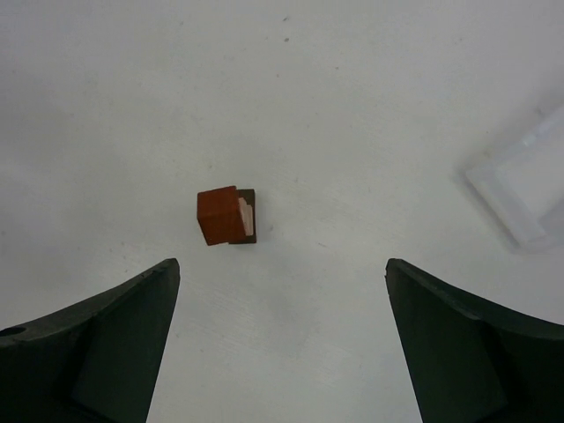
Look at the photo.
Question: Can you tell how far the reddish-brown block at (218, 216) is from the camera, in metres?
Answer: 0.261

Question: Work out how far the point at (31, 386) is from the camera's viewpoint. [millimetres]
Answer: 62

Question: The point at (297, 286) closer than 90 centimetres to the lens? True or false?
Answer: true

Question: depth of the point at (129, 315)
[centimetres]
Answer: 10.0

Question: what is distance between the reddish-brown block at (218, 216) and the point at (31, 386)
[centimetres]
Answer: 20.1

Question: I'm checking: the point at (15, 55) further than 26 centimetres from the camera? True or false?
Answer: true

